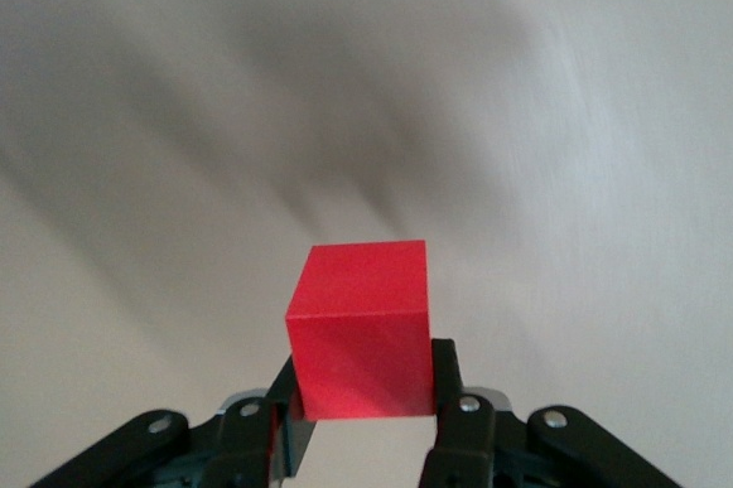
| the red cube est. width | 34 mm |
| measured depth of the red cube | 115 mm |
